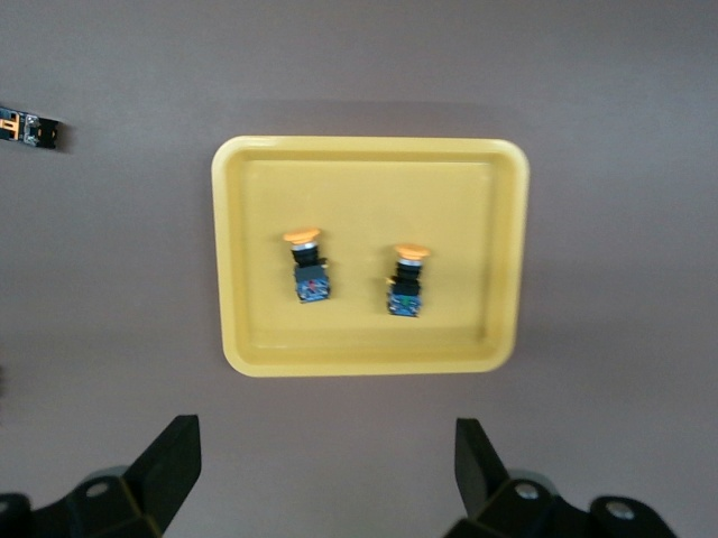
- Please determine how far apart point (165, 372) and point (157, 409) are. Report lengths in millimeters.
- 50 millimetres.
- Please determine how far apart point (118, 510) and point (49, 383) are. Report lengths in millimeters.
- 521 millimetres.
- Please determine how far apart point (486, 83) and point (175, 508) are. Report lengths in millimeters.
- 473 millimetres.
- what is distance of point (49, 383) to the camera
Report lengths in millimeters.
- 508 millimetres.
